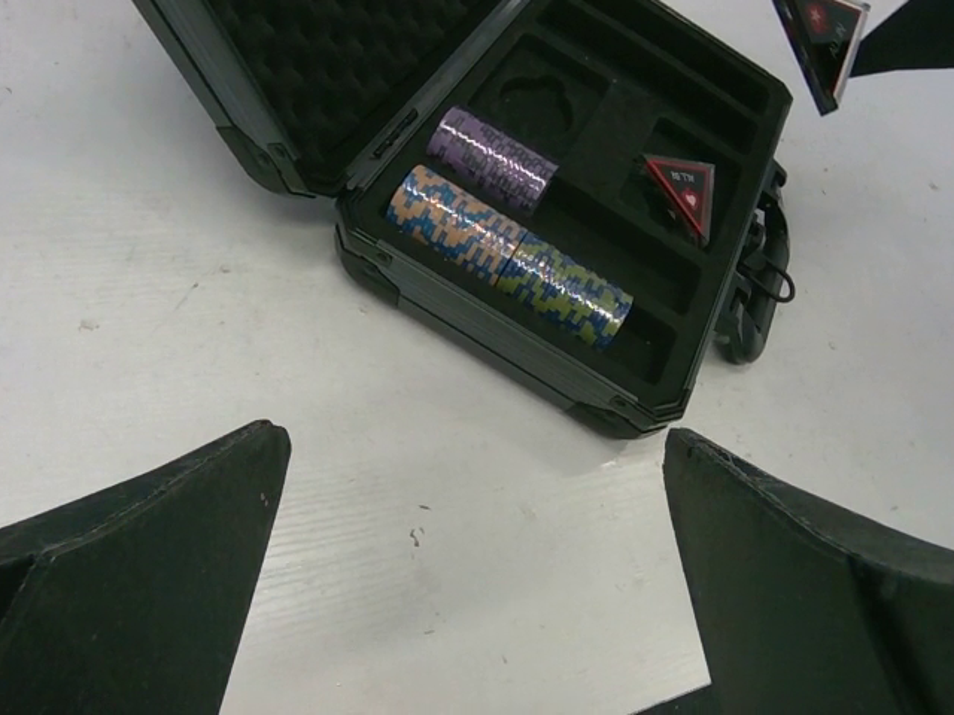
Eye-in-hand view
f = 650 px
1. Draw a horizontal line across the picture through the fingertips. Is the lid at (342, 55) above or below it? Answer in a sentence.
The lid at (342, 55) appears above the fingertips in the picture.
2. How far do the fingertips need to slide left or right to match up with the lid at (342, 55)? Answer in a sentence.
The arm's lateral step to align the jaws with the lid at (342, 55) is 7.5 cm to the left.
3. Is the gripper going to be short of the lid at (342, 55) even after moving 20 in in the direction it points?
no
